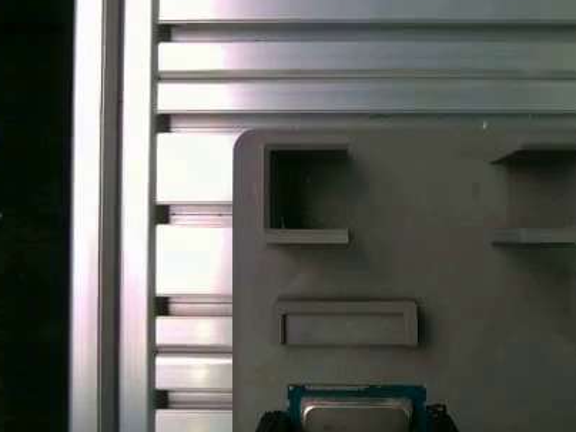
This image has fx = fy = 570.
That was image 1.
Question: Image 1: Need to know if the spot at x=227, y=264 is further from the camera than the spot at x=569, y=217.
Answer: yes

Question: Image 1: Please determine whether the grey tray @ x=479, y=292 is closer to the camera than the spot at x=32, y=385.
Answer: yes

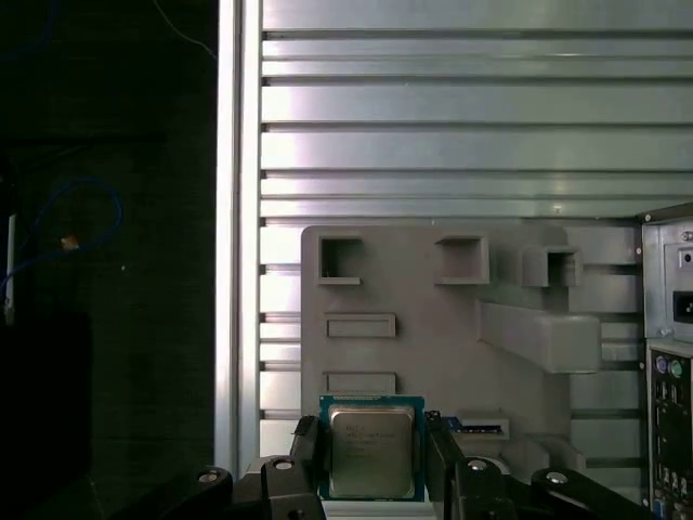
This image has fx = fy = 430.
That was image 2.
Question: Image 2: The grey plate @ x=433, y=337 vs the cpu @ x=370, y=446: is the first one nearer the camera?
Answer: no

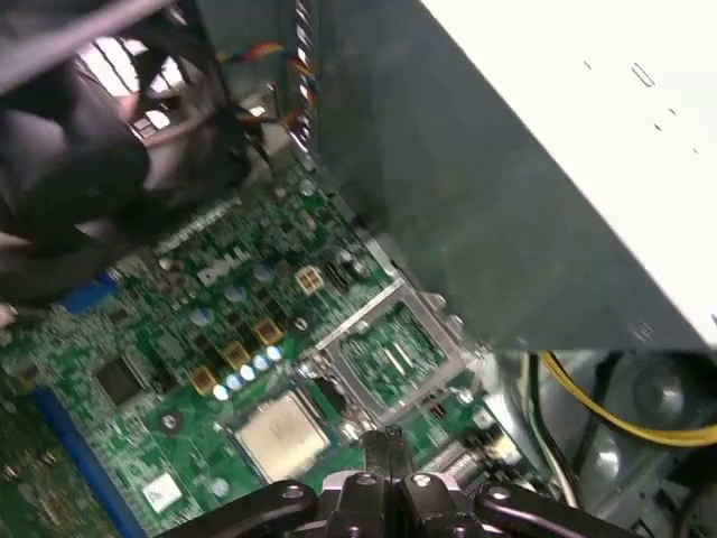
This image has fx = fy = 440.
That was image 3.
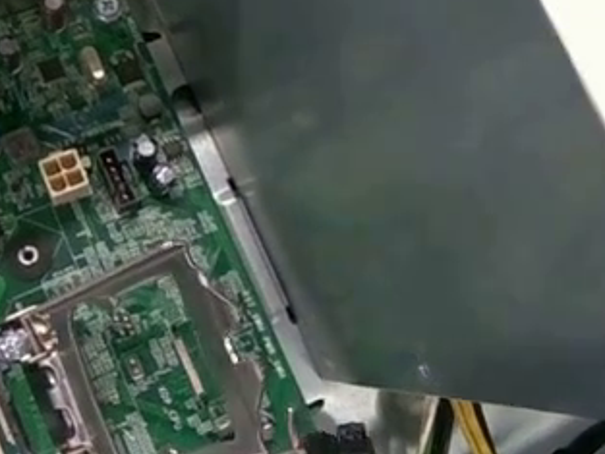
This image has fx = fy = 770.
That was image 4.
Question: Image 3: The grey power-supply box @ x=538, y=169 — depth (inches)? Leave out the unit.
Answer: 3.8

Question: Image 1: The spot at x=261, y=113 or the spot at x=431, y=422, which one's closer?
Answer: spot at x=431, y=422

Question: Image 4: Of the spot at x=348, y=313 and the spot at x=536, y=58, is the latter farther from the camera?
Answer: no

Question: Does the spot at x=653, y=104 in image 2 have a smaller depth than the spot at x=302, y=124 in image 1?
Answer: no

